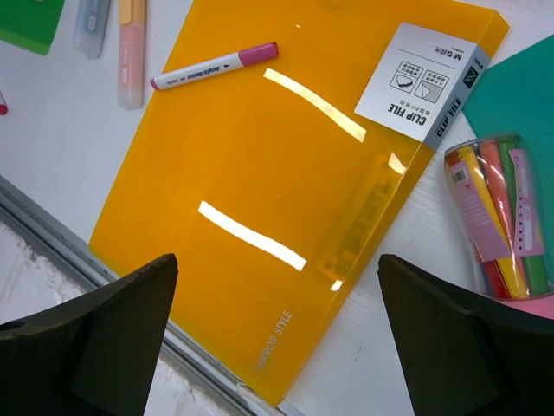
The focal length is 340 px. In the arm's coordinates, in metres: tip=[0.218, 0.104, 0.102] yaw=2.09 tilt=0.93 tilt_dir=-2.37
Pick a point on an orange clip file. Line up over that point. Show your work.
Orange clip file: pixel (285, 191)
Spot straight below the gripper: (325, 248)
Offset right in the image ~ -0.031 m
Offset up in the image ~ 0.043 m
Image right, in the arm's axes = (cos(yaw), sin(yaw)) = (cos(2.09), sin(2.09)) = (-0.496, 0.868)
Image up, in the arm's axes = (-sin(yaw), cos(yaw)) = (-0.868, -0.496)
Move = offset right * image right + offset up * image up = -0.031 * (-0.496, 0.868) + 0.043 * (-0.868, -0.496) = (-0.022, -0.048) m
New position = tip + move = (0.218, 0.104) + (-0.022, -0.048) = (0.196, 0.056) m
Distance to move = sqrt((-0.022)**2 + (-0.048)**2) = 0.053 m
Lined up already (within 0.02 m)? 0.053 >= 0.02, so no
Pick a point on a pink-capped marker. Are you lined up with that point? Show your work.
Pink-capped marker: pixel (214, 65)
Spot straight below the gripper: (325, 248)
Offset right in the image ~ -0.088 m
Offset up in the image ~ 0.150 m
Image right, in the arm's axes = (cos(yaw), sin(yaw)) = (cos(2.09), sin(2.09)) = (-0.496, 0.868)
Image up, in the arm's axes = (-sin(yaw), cos(yaw)) = (-0.868, -0.496)
Move = offset right * image right + offset up * image up = -0.088 * (-0.496, 0.868) + 0.150 * (-0.868, -0.496) = (-0.087, -0.151) m
New position = tip + move = (0.218, 0.104) + (-0.087, -0.151) = (0.131, -0.047) m
Distance to move = sqrt((-0.087)**2 + (-0.151)**2) = 0.174 m
Lined up (within 0.02 m)? 0.174 >= 0.02, so no
